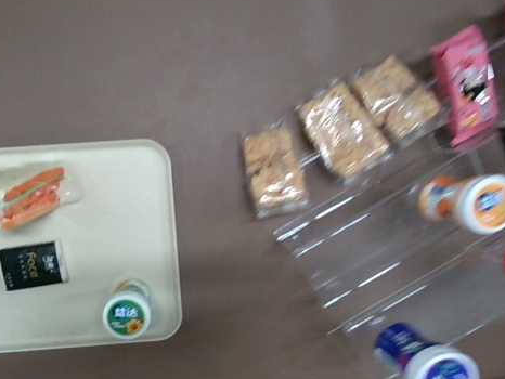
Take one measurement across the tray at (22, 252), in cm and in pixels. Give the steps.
Real size ~ 26.9 cm
Opposite edges: (15, 147), (30, 349)
Size in the image = sqrt((30 - 15)**2 + (349 - 147)**2) = 203 px
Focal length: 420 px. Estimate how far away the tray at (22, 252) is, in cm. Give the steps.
Distance = focal length * real size / size in the image = 420 * 26.9 / 203 = 55.7 cm
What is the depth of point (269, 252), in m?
0.568
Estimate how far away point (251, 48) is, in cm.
52.3
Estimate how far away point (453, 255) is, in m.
0.582
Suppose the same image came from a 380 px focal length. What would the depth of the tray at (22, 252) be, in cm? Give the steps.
Distance = focal length * real size / size in the image = 380 * 26.9 / 203 = 50.4 cm
